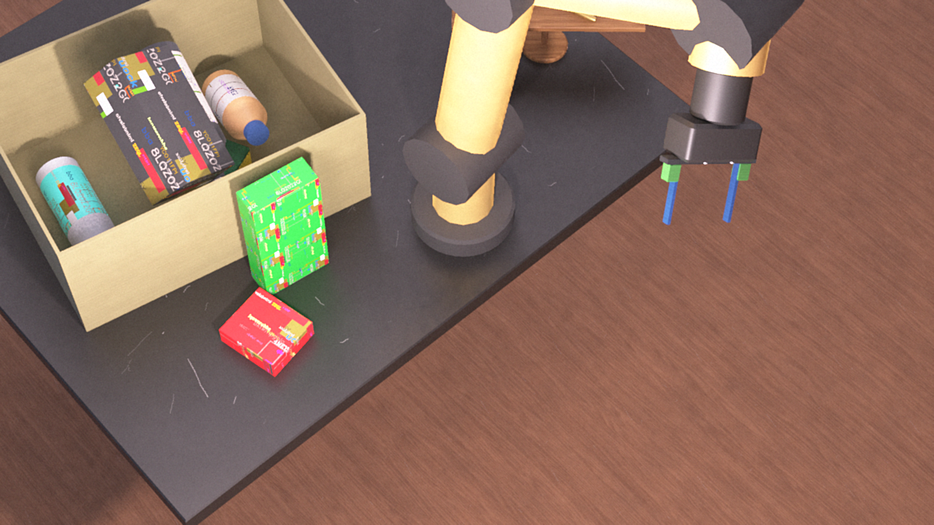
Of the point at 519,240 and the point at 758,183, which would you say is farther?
the point at 758,183

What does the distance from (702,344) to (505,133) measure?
92.8 centimetres

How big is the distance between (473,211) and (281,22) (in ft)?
1.181

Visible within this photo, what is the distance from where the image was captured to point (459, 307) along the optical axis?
1926 millimetres

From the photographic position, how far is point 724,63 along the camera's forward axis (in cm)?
156.7

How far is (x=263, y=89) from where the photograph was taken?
210.5 centimetres

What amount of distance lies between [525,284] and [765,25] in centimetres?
122.2

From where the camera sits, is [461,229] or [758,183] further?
[758,183]

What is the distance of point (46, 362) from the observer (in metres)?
1.878

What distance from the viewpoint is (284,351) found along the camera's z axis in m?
1.856

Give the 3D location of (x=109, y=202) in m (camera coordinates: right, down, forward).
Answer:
(-0.462, -0.078, 2.001)

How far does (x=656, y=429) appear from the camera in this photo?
8.407ft

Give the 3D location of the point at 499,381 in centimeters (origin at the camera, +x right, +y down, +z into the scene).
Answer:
(5.5, 20.1, 260.7)

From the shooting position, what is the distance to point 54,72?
1965mm

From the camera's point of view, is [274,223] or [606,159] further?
[606,159]

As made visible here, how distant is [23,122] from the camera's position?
2002mm

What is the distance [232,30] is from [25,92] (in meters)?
0.291
